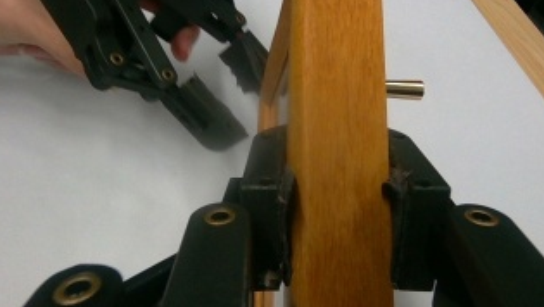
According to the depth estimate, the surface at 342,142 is 8.1 cm from the camera.
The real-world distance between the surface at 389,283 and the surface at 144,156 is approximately 20.9 cm.
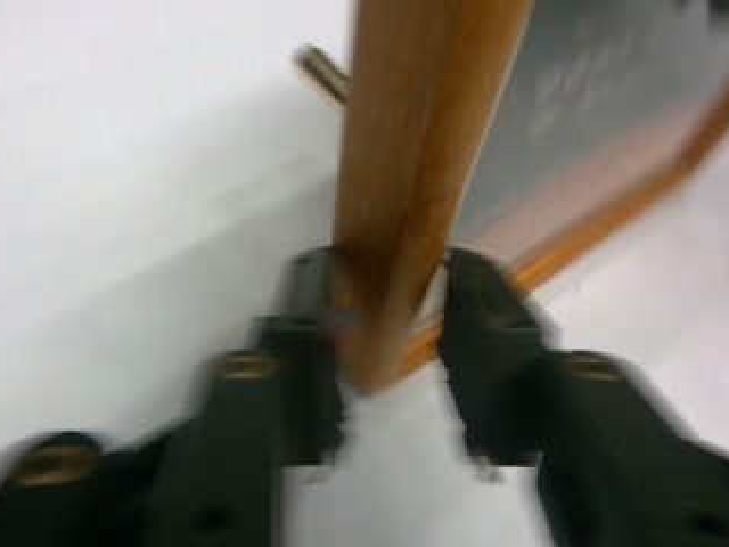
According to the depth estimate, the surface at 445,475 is 13.3 cm from the camera.
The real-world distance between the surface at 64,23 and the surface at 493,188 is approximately 22.1 cm.
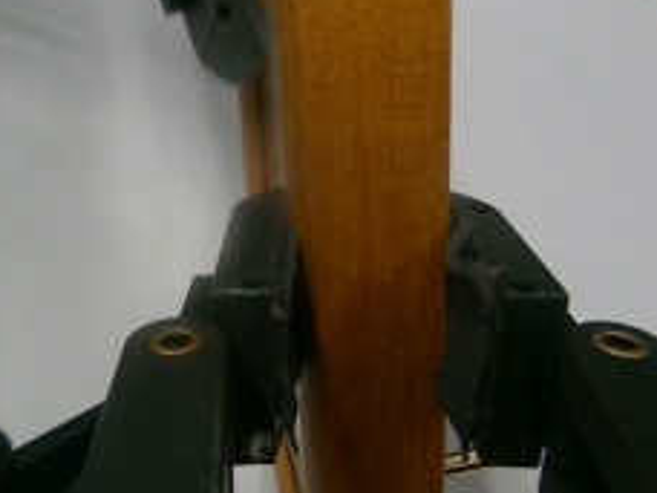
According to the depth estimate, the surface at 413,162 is 8.1 cm from the camera.
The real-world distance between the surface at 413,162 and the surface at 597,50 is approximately 37.2 cm.
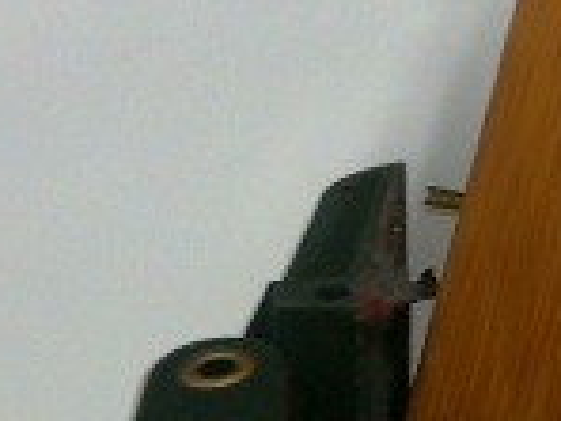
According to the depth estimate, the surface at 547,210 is 7.8 cm from the camera.
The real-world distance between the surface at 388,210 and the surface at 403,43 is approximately 26.8 cm.
